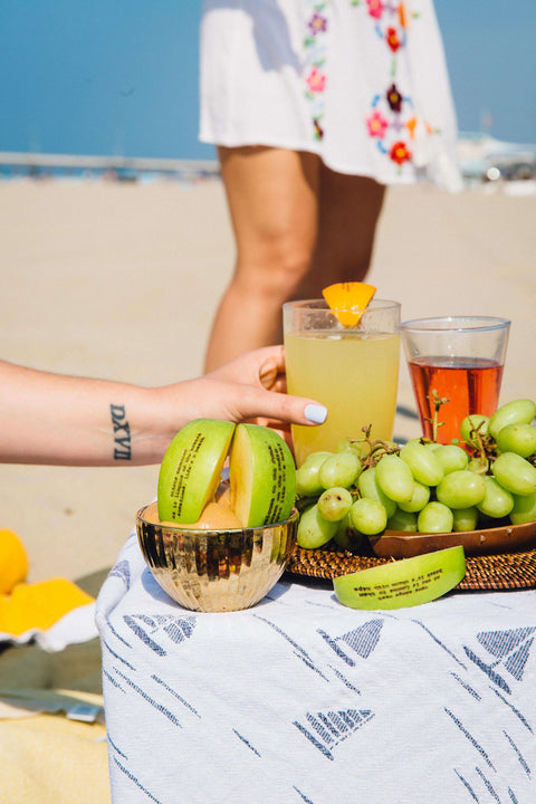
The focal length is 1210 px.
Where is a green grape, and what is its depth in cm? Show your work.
Pixel: (395, 478)
Edges: (384, 456), (407, 501)
Size in the image = √((407 - 384)² + (501 - 456)²) = 51 px
Actual size ≈ 3.3 cm
Depth = focal length · actual size / size in the image = 1210 · 3.3 / 51 = 78.3 cm
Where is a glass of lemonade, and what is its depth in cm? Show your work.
Pixel: (343, 371)
Edges: (334, 451), (341, 310)
Size in the image = √((341 - 334)² + (451 - 310)²) = 141 px
Actual size ≈ 11.6 cm
Depth = focal length · actual size / size in the image = 1210 · 11.6 / 141 = 99.5 cm
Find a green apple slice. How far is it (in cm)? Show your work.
Pixel: (402, 581)
Edges: (337, 596), (465, 566)
Size in the image = √((465 - 337)² + (596 - 566)²) = 131 px
Actual size ≈ 8.2 cm
Depth = focal length · actual size / size in the image = 1210 · 8.2 / 131 = 75.7 cm
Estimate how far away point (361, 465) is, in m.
0.842
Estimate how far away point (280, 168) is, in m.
1.323
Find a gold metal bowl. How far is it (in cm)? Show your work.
Pixel: (217, 562)
Edges: (145, 560), (286, 563)
Size in the image = √((286 - 145)² + (563 - 560)²) = 141 px
Actual size ≈ 8.8 cm
Depth = focal length · actual size / size in the image = 1210 · 8.8 / 141 = 75.5 cm
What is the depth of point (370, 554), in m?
0.818
